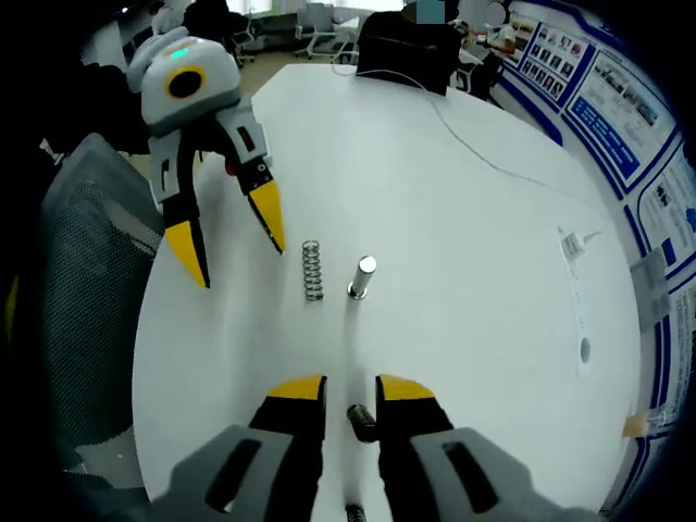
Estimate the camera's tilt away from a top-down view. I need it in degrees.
25
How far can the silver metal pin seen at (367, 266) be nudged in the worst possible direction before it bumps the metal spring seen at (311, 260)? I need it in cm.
2.2
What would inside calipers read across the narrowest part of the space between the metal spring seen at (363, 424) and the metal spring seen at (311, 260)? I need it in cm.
9.2
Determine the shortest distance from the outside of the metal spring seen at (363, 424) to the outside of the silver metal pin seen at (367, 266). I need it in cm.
8.8
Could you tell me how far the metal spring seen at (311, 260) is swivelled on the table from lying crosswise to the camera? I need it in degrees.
84
